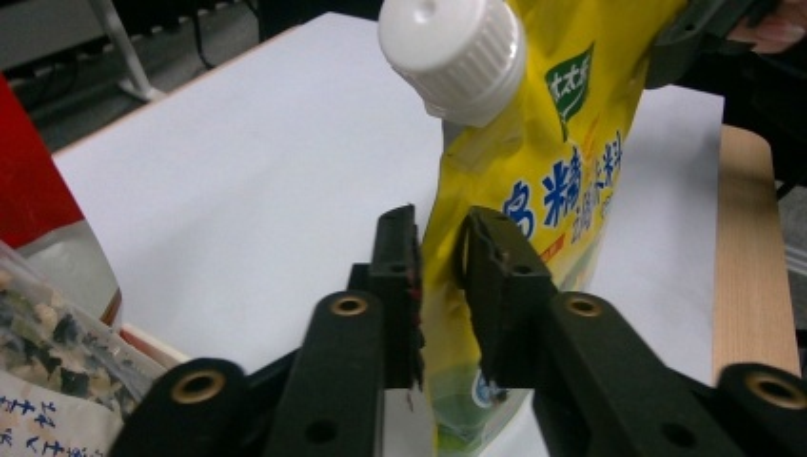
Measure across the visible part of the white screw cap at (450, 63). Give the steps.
Physical size: about 2.8 cm
Edge pixels: (389, 63), (524, 63)
Apparent size = 524 - 389 = 135 px
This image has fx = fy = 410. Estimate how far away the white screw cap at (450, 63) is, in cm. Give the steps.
Depth = focal length * physical size / apparent size = 410 * 2.8 / 135 = 8.5 cm
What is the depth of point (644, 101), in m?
0.416
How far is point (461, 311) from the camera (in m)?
0.109
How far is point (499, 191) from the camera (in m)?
0.101
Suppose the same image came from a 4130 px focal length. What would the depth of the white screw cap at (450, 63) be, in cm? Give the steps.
Depth = focal length * physical size / apparent size = 4130 * 2.8 / 135 = 85.7 cm
